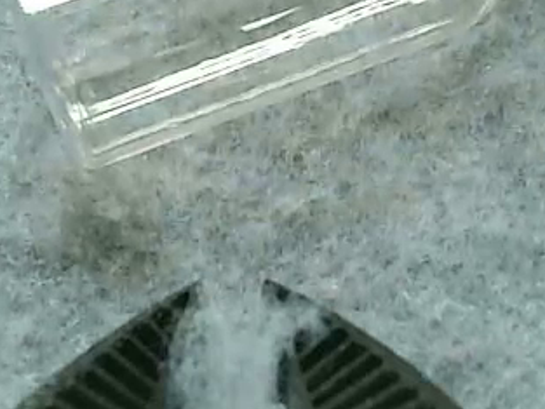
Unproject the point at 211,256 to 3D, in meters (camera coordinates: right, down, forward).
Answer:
(-0.012, 0.011, 0.161)

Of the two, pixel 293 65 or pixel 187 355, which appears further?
pixel 293 65

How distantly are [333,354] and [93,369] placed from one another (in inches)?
1.42

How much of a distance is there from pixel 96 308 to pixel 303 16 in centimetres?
7.8

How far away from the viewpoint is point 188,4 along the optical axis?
0.177 meters

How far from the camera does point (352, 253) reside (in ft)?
0.525

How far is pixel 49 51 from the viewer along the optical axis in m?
0.174

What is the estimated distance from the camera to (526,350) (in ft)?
0.505

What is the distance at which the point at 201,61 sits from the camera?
173 mm

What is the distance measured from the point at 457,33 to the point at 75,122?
0.086 meters

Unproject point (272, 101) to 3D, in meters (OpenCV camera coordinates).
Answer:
(0.000, -0.022, 0.170)

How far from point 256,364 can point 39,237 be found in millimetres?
52

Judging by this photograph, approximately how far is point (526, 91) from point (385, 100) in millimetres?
30

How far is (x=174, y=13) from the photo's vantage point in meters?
0.177

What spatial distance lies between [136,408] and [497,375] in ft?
0.253

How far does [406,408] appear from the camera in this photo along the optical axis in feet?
0.343

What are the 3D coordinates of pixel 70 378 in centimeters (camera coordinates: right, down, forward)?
(-2.9, 2.5, 11.1)

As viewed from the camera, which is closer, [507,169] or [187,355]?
[187,355]

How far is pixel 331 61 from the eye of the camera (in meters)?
0.172

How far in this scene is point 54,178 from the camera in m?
0.166
